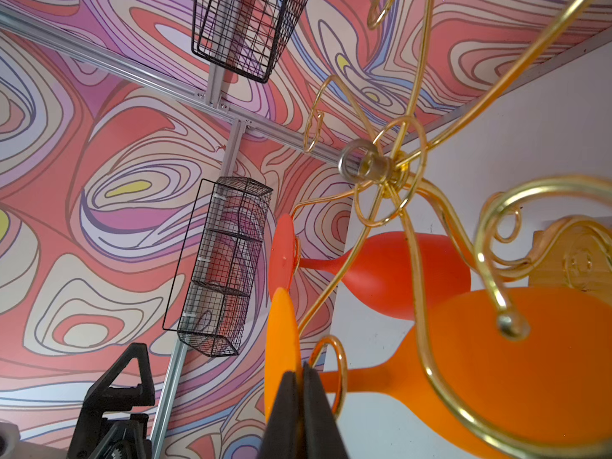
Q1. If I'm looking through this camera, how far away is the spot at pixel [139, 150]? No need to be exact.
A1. 69 cm

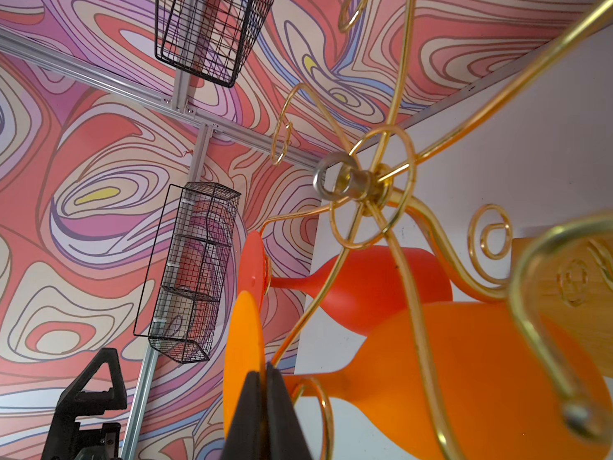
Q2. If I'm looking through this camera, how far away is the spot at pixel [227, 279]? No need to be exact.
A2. 73 cm

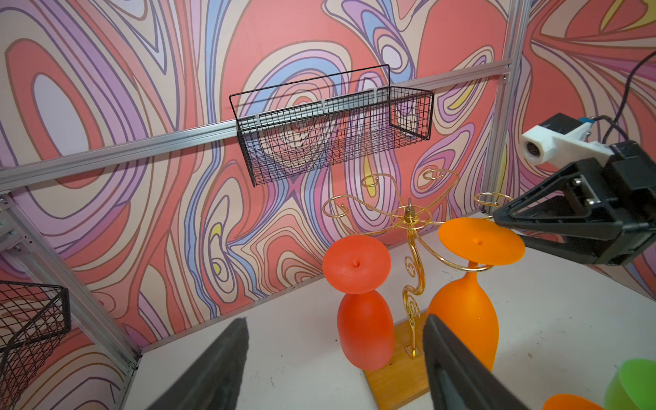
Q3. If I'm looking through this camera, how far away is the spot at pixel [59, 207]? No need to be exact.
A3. 45 cm

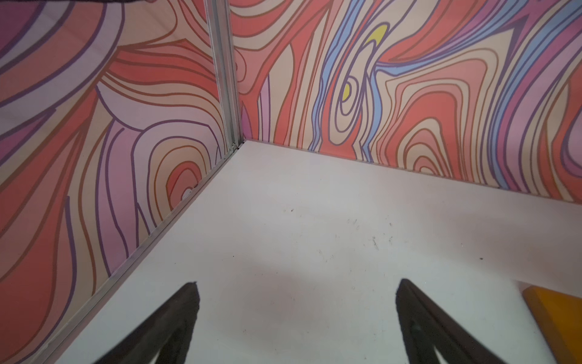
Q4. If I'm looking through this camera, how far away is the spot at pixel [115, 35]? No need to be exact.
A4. 24 cm

